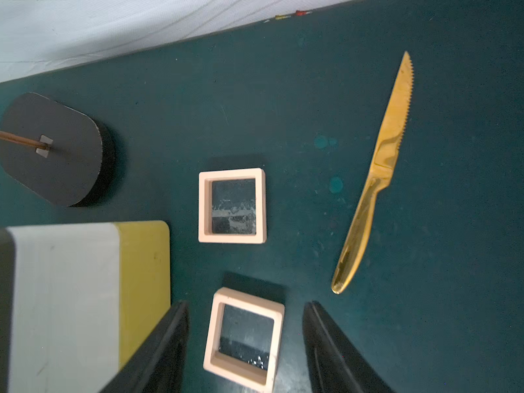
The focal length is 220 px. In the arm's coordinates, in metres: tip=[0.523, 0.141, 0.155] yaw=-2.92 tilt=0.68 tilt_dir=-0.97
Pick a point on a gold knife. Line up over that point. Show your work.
Gold knife: pixel (375, 177)
Going straight down, the gripper lands at: (279, 271)
Error right in the picture ≈ 0.092 m
Error up in the picture ≈ 0.085 m
Picture right, in the arm's axes = (cos(yaw), sin(yaw)) = (cos(-2.92), sin(-2.92)) = (-0.976, -0.220)
Picture up, in the arm's axes = (-sin(yaw), cos(yaw)) = (0.220, -0.976)
Move = error right · picture right + error up · picture up = 0.092 · (-0.976, -0.220) + 0.085 · (0.220, -0.976) = (-0.071, -0.103) m
New position = tip + move = (0.523, 0.141) + (-0.071, -0.103) = (0.452, 0.038) m
Distance to move = √((-0.071)² + (-0.103)²) = 0.125 m
Lined up to begin with (within 0.02 m)? 0.125 ≥ 0.02, so no
